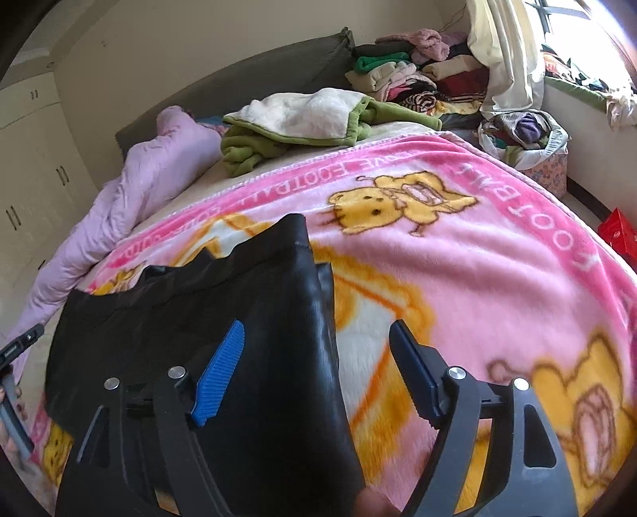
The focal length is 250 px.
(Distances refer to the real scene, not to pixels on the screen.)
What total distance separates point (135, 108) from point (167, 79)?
415 mm

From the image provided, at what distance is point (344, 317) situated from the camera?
21.2 centimetres

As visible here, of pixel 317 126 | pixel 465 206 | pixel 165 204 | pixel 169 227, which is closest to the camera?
pixel 465 206

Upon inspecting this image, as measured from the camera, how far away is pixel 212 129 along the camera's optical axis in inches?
39.93

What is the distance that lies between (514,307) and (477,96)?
1538mm

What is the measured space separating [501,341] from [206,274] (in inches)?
10.49

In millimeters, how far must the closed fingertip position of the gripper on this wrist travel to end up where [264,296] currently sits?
58

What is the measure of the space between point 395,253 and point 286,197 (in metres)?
0.257

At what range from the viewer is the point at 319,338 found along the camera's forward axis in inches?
5.45

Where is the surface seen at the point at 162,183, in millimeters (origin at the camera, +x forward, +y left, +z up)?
(752, 576, 289)

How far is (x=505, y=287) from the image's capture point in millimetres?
169

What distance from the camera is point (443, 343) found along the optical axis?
15.9 centimetres

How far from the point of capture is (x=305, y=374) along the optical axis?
12.6cm

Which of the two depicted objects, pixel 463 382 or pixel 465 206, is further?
pixel 465 206

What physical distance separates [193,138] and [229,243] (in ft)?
2.590

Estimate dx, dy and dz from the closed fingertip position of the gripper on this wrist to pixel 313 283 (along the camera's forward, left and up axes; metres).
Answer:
(0.040, 0.003, 0.021)

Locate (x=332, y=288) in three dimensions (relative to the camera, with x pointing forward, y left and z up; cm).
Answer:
(20.2, -1.3, -2.3)

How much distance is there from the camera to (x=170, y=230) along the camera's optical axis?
0.504 m

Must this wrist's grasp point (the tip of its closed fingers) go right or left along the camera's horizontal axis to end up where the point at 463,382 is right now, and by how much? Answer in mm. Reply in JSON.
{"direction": "right", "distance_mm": 48}

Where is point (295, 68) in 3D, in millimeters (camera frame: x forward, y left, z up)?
(1351, 154, 1381)

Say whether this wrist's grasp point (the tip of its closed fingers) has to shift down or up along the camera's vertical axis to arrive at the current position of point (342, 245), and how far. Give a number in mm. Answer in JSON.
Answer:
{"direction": "up", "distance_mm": 53}

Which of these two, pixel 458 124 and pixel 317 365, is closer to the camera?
pixel 317 365

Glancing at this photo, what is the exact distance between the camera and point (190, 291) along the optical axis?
8.44 inches

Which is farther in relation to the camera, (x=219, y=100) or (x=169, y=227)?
(x=219, y=100)

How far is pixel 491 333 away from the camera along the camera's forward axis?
0.485ft

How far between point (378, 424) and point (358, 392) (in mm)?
30

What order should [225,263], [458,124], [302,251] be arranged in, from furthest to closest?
[458,124] > [225,263] > [302,251]
